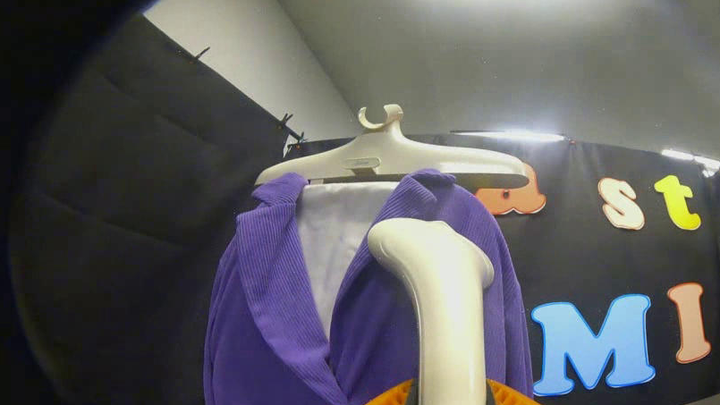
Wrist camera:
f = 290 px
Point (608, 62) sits 56.4 inches from the camera.
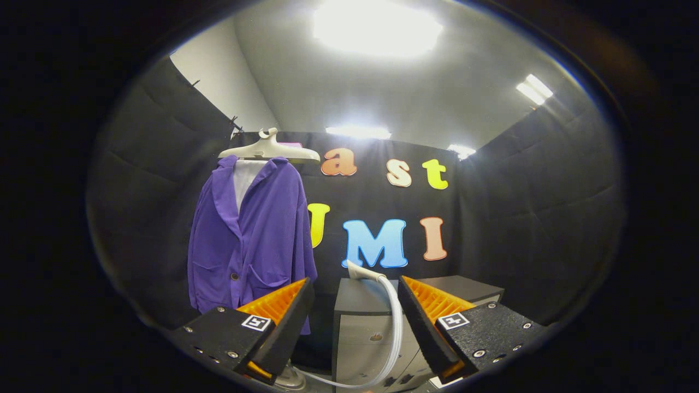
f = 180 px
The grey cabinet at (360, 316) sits 13.3 inches from the camera.
